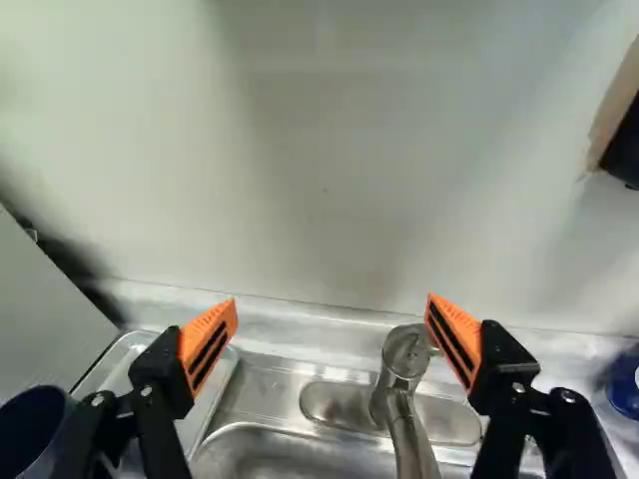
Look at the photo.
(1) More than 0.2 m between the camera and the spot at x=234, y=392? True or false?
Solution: true
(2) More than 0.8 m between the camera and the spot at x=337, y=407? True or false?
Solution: false
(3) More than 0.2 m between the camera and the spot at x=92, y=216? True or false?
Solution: true
